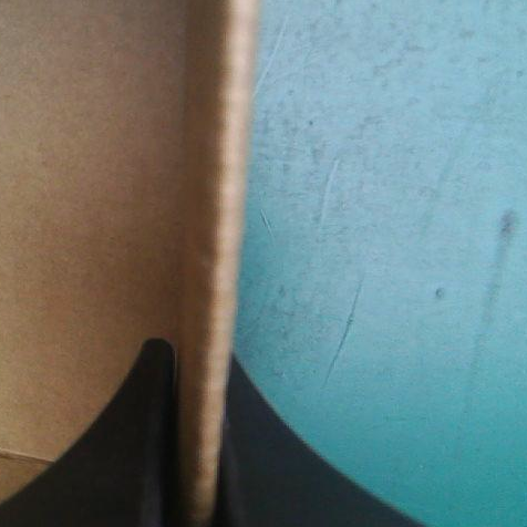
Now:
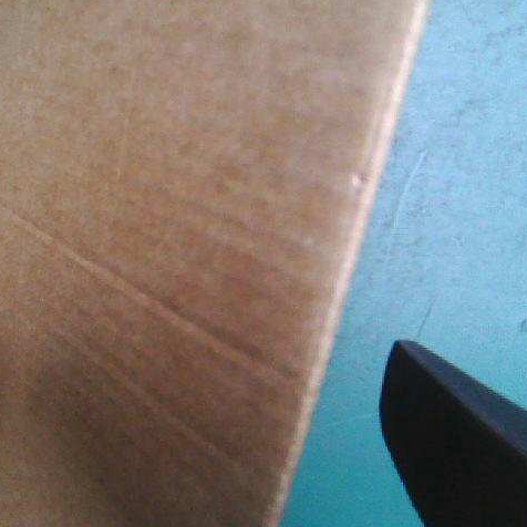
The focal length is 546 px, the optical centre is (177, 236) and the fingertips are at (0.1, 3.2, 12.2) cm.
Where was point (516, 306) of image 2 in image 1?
[430, 277]
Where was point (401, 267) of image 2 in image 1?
[332, 252]
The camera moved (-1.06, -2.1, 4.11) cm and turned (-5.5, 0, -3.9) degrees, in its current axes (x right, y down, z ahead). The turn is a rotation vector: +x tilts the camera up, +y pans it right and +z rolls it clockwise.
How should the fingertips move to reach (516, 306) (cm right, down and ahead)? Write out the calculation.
Match in image 1: (430, 277)
Lens distortion: small
Without the rotation = (430, 277) rotated by (5.5, 0, 3.9) degrees = (427, 242)
Shift in x = 427 - 516 = -89 px
Pixels from centre = 427 - 177 = 250 px
Depth = (focal length * move right - pixels from centre * move ahead) / shift = (546 * (-1.06) - 250 * 4.11) / (-89) = (-578.76 - 1027.5) / (-89) = -1606.26 / (-89) = 18.0 cm
Right of the camera = (x - centre x) * depth / focal length = (516 - 177) * 18.0 / 546 = 11.2 cm
Down from the camera = (y - centre y) * depth / focal length = (306 - 236) * 18.0 / 546 = 2.3 cm
From the fingertips = (right, down, depth) - fingertips = (11.2, 2.3, 18.0) - (0.1, 3.2, 12.2) = (11.1, -0.9, 5.8) cm
Between the fingers? no
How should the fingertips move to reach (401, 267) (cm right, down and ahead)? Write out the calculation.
Match in image 1: (332, 252)
Lens distortion: small
Without the rotation = (332, 252) rotated by (5.5, 0, 3.9) degrees = (332, 210)
Shift in x = 332 - 401 = -69 px
Pixels from centre = 332 - 177 = 155 px
Depth = (focal length * move right - pixels from centre * move ahead) / shift = (546 * (-1.06) - 155 * 4.11) / (-69) = (-578.76 - 637.05) / (-69) = -1215.81 / (-69) = 17.6 cm
Right of the camera = (x - centre x) * depth / focal length = (401 - 177) * 17.6 / 546 = 7.2 cm
Down from the camera = (y - centre y) * depth / focal length = (267 - 236) * 17.6 / 546 = 1.0 cm
From the fingertips = (right, down, depth) - fingertips = (7.2, 1.0, 17.6) - (0.1, 3.2, 12.2) = (7.1, -2.2, 5.4) cm
Between the fingers? no
